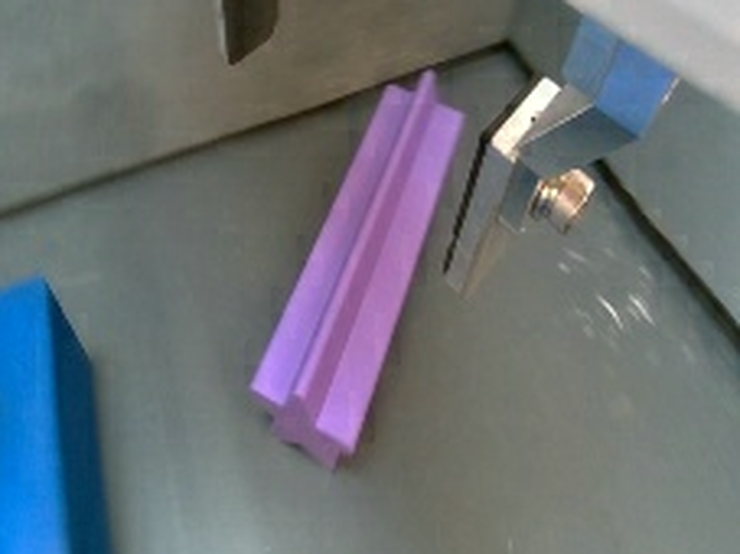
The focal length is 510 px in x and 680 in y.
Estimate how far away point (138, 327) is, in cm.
23.8
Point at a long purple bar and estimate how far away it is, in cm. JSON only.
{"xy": [317, 376], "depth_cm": 18.6}
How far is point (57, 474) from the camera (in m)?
0.16
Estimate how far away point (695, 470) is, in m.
0.21
